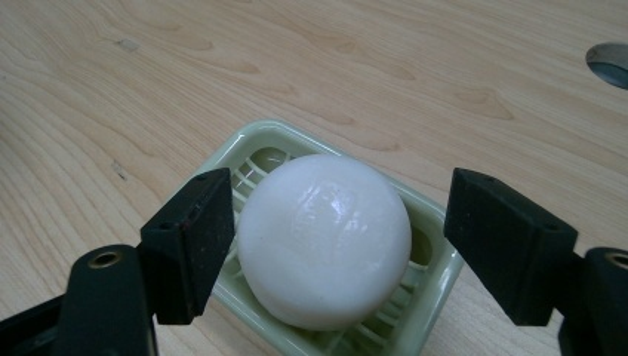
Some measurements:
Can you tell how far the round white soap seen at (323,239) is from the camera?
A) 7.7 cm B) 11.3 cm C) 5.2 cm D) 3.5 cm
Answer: B)
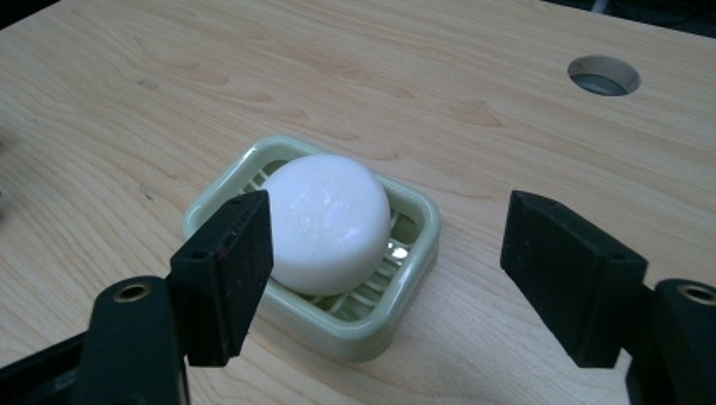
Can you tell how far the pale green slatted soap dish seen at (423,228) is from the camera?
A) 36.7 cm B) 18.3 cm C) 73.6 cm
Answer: B)
